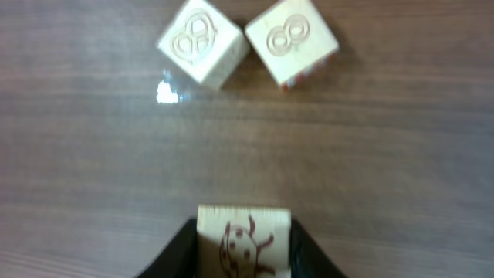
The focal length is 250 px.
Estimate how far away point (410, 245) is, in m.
0.13
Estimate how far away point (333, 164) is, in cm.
13.6
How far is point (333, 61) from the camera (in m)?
0.13
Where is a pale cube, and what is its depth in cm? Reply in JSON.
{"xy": [203, 42], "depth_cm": 11.2}
